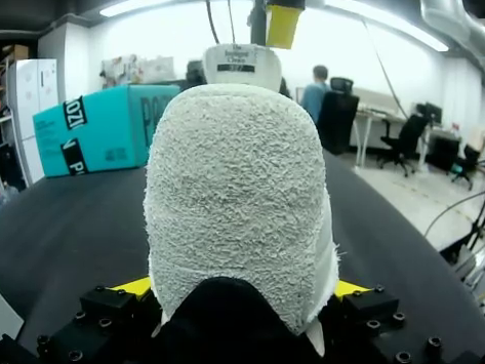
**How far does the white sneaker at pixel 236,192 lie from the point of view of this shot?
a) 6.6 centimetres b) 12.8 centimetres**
a)

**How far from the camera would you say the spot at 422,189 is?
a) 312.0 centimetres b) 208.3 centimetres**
b)

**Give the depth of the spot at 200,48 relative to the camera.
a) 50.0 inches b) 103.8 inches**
b)

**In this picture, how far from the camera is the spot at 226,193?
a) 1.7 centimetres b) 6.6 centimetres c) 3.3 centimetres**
b)

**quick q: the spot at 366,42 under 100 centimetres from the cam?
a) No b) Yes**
a)

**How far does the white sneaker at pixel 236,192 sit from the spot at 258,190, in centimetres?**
0.7 centimetres

